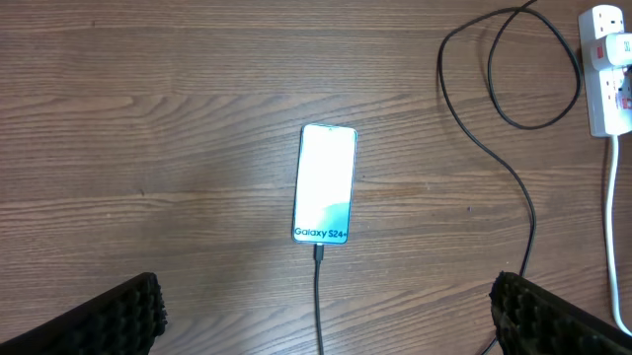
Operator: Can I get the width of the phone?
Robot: Around 7.5 cm.
